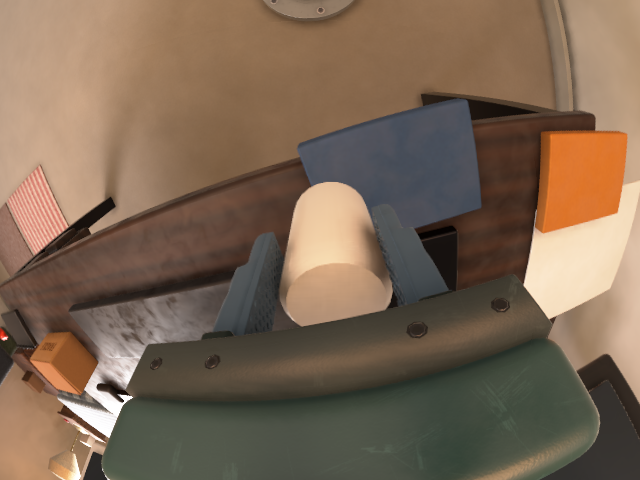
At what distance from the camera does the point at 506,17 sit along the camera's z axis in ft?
2.282

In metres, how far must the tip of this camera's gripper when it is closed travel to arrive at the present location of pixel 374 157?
0.171

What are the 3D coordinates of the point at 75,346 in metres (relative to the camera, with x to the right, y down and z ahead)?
(-0.664, 0.289, 0.515)

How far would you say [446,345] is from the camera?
0.165 ft

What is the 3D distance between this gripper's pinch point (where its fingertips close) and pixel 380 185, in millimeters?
176

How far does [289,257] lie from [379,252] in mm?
45

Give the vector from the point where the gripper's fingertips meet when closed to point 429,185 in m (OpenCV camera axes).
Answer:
(0.124, -0.061, 0.152)

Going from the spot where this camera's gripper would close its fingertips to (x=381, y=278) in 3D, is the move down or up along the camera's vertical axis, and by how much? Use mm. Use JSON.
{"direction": "down", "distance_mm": 20}

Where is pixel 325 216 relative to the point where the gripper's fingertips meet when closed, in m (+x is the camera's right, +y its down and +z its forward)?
(0.000, -0.010, -0.003)

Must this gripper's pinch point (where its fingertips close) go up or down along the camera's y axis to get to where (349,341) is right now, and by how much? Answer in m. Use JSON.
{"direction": "down", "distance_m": 0.025}

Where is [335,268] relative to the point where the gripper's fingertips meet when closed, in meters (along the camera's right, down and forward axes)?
(0.003, 0.015, -0.033)

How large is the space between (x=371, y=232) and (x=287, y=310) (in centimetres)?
6.1

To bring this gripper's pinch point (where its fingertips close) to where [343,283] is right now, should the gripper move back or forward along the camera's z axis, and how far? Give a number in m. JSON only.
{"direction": "back", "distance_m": 0.029}

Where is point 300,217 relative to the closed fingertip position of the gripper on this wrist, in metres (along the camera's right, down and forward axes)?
(-0.015, -0.011, 0.014)

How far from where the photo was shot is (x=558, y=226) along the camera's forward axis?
0.320 meters

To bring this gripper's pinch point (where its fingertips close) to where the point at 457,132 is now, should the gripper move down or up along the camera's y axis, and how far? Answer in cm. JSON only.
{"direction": "up", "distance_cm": 11.7}

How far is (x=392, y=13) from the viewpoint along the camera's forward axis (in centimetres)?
75.0

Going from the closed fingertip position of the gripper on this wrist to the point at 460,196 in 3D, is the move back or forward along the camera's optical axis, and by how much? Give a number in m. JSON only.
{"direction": "forward", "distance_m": 0.158}

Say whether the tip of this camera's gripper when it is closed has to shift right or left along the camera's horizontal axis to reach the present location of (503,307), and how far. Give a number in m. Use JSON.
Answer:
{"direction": "right", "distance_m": 0.038}

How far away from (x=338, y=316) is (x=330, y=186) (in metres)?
0.093
